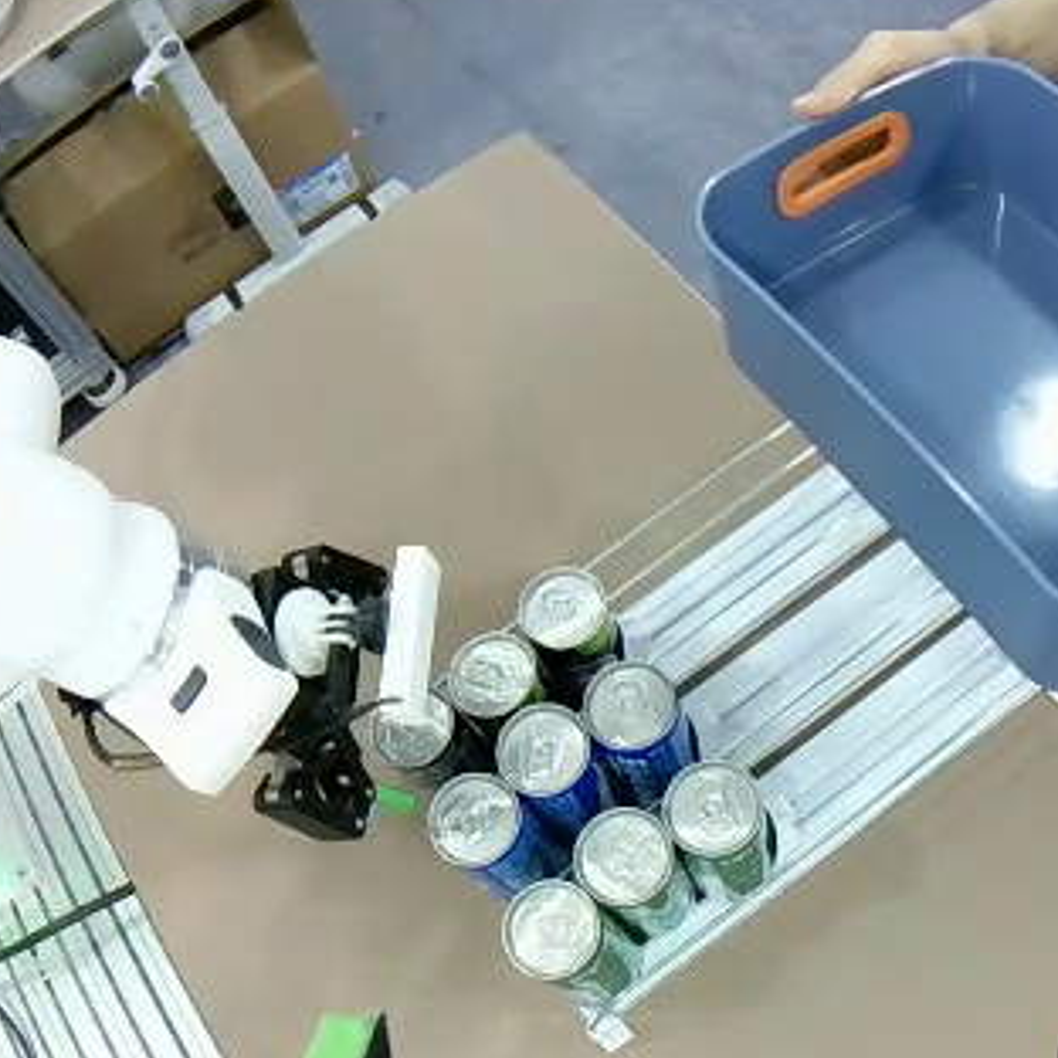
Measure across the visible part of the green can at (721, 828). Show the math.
Real span ≈ 4.9 cm
Opposite edges: (680, 850), (765, 807)
Span in pixels = √((765 - 680)² + (850 - 807)²) = 95 px
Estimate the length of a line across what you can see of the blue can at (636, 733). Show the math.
Real span ≈ 4.5 cm
Opposite edges: (605, 752), (678, 709)
Span in pixels = √((678 - 605)² + (752 - 709)²) = 85 px
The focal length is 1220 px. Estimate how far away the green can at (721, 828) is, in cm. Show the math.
Depth = focal length × real span / span in pixels = 1220 × 4.9 / 95 = 62.9 cm
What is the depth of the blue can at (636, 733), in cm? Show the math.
Depth = focal length × real span / span in pixels = 1220 × 4.5 / 85 = 64.6 cm
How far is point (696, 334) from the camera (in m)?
0.900
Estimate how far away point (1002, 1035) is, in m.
0.709
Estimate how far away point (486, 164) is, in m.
0.989
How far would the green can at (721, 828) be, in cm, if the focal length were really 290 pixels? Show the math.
Depth = focal length × real span / span in pixels = 290 × 4.9 / 95 = 15.0 cm
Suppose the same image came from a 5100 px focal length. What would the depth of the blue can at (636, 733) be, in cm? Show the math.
Depth = focal length × real span / span in pixels = 5100 × 4.5 / 85 = 270.0 cm
